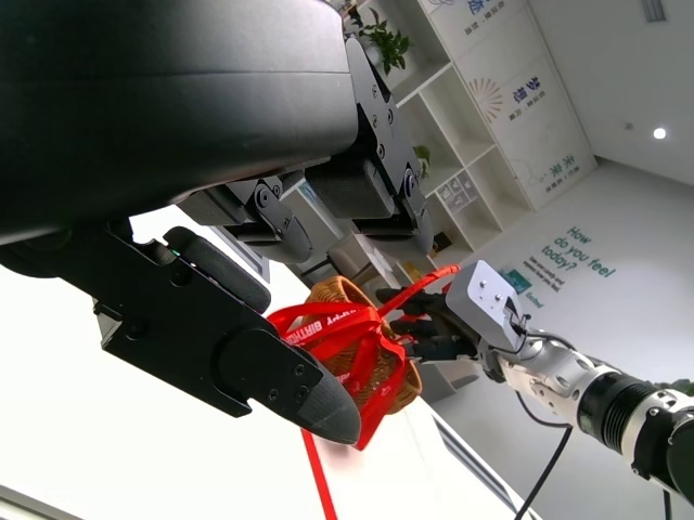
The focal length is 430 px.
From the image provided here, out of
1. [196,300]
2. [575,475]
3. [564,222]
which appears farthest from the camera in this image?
[564,222]

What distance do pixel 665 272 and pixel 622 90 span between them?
1353 millimetres

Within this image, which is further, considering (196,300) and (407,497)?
(407,497)

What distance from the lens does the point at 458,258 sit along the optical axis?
4.27 m

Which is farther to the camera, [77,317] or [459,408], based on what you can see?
[459,408]

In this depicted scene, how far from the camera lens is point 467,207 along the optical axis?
419.4 cm

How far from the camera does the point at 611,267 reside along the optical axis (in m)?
3.16

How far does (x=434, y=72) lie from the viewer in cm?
356.6

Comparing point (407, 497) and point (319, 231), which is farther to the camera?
point (319, 231)

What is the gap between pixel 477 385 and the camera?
318.3cm

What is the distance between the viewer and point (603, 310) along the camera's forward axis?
296.8 cm

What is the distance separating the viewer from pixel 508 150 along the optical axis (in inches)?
149.47

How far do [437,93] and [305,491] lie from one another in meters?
3.89

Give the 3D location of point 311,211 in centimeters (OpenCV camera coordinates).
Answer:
(-38.3, -44.8, 400.4)

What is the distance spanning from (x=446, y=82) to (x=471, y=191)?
3.350 feet

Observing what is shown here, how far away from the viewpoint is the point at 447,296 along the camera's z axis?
1.295 ft

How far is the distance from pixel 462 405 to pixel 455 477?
255.9cm

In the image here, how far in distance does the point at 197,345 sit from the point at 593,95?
13.372 feet

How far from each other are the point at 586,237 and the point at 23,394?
3.88 m

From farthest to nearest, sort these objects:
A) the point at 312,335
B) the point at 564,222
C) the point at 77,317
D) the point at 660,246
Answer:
1. the point at 564,222
2. the point at 660,246
3. the point at 312,335
4. the point at 77,317

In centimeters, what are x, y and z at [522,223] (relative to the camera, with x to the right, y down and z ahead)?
(160.0, -34.4, 405.8)

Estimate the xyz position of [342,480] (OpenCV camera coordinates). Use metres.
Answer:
(-0.010, 0.211, 0.409)

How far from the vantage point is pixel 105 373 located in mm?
256
